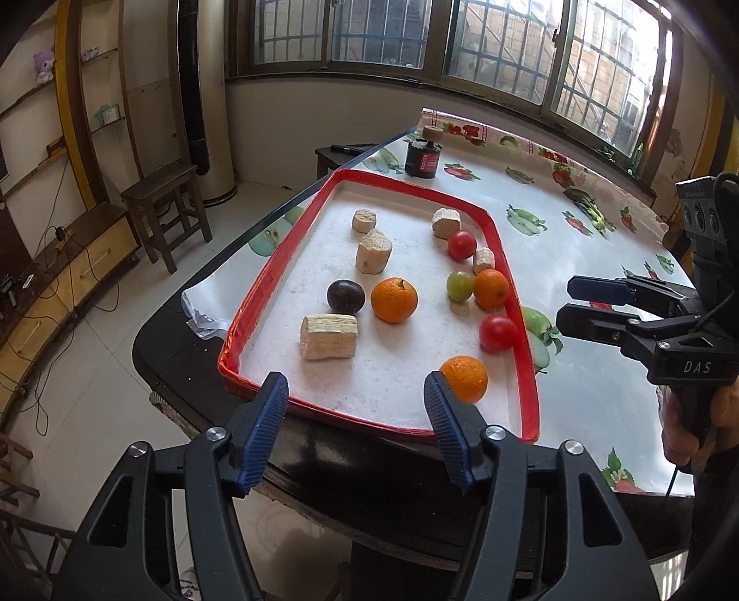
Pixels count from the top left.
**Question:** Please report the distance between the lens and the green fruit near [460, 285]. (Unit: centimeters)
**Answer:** About 24.2 centimeters.

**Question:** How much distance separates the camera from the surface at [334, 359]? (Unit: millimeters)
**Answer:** About 193 millimeters.

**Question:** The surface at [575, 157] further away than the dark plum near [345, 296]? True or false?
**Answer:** True.

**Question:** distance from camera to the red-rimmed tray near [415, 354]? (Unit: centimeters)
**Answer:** About 20.5 centimeters.

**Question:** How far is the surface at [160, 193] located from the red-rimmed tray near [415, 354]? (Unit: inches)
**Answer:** About 55.4 inches.

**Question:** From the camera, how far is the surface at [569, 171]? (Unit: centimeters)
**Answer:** About 55.5 centimeters.

